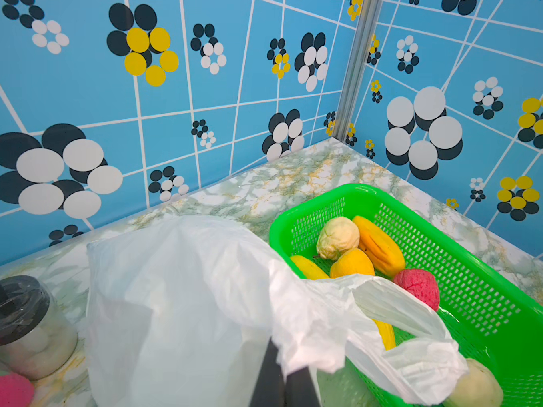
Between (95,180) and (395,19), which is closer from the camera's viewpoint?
(95,180)

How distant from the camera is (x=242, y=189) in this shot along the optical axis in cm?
62.6

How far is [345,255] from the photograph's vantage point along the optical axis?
42.6 cm

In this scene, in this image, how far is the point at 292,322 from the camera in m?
0.094

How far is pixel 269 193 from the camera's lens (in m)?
0.626

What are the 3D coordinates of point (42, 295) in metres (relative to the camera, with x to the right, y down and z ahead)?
(-0.246, 0.092, 0.304)

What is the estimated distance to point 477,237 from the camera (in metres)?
0.582

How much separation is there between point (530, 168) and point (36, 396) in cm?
89.5

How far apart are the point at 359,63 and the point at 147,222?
2.200 feet

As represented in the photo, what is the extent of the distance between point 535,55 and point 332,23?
0.418m

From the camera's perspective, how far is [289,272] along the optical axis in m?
0.115

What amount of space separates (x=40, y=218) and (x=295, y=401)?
1.832 ft

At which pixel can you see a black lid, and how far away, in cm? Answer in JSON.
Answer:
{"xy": [15, 324], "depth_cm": 28.2}

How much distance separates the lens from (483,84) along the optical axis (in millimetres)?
564

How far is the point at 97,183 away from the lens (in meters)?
0.494

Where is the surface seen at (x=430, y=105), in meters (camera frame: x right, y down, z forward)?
(0.404, -0.232, 0.659)

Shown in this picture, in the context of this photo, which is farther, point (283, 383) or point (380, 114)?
point (380, 114)

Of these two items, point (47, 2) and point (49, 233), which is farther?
point (49, 233)
